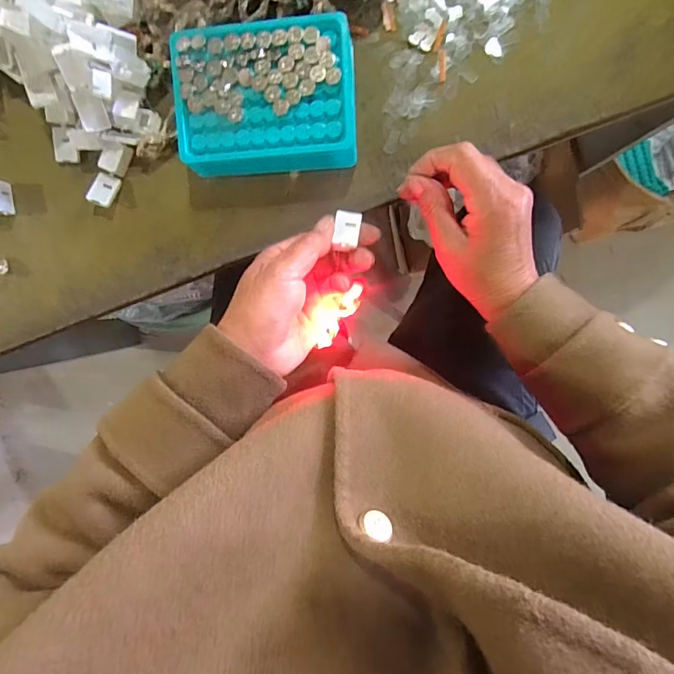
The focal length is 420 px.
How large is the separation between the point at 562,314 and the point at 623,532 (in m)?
0.160

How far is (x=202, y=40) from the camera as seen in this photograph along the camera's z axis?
0.982ft

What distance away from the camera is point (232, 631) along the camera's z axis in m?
0.158

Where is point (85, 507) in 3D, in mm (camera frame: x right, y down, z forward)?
(-151, 102, 250)

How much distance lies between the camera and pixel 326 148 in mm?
311

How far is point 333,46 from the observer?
0.296 m

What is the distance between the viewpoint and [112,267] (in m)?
0.355

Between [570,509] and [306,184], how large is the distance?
286mm

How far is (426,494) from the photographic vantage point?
7.56 inches

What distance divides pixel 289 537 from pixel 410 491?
5.9cm

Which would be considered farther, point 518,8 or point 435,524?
point 518,8

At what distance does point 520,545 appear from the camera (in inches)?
6.64

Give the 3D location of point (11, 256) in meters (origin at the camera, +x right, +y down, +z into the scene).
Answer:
(-0.284, -0.070, 0.364)

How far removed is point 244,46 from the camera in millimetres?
299

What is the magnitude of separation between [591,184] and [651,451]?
0.666 meters

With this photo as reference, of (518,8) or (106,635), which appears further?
(518,8)

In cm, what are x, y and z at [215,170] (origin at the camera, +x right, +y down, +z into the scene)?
(-9.5, -13.0, 32.6)

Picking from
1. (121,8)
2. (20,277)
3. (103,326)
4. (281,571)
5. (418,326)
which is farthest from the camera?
(103,326)

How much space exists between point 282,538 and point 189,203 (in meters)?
0.279

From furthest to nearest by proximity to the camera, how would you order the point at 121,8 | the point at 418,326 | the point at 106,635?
the point at 418,326
the point at 121,8
the point at 106,635

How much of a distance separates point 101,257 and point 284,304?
0.188 metres

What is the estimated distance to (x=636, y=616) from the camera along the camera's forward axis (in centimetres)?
14.5
